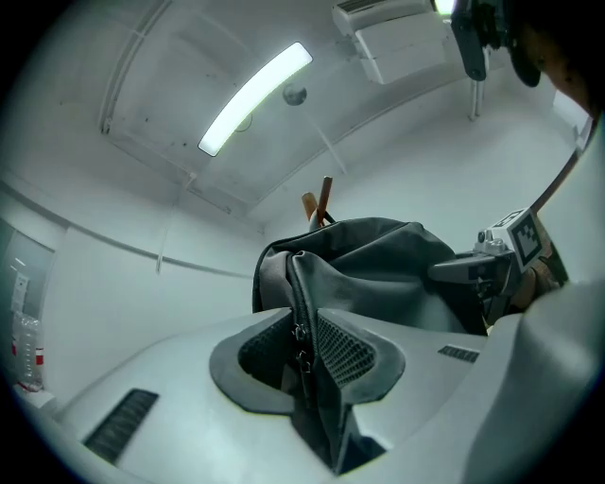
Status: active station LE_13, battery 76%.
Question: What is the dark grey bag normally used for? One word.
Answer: Carrying

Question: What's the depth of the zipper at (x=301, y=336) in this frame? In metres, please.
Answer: 0.10 m

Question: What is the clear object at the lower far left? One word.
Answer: Bottle

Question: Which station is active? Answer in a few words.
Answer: LE_13

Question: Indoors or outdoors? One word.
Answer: Indoors

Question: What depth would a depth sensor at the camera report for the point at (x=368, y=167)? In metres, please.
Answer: 1.66 m

